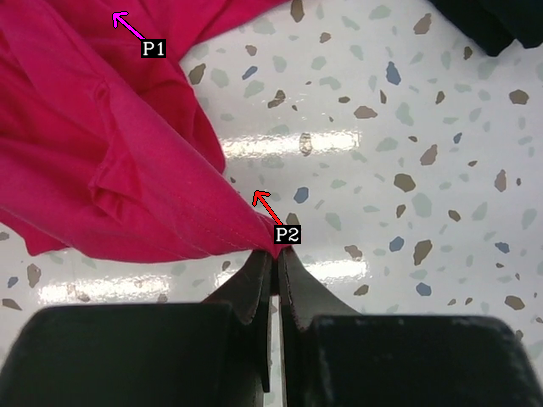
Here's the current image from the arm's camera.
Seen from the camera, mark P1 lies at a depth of 27.0 cm.
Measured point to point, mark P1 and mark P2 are 18.7 cm apart.
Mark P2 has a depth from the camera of 29.9 cm.
